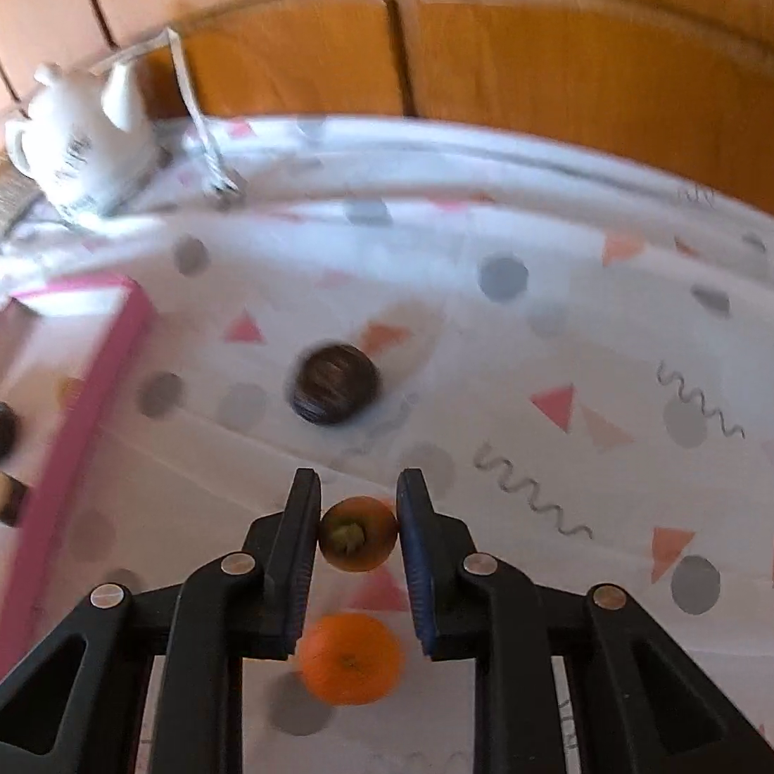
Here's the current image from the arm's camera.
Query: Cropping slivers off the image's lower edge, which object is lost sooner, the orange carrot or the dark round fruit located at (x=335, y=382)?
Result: The orange carrot
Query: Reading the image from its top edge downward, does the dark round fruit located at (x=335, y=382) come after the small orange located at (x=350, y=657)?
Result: No
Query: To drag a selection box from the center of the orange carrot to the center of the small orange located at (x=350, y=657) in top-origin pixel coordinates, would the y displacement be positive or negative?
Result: Positive
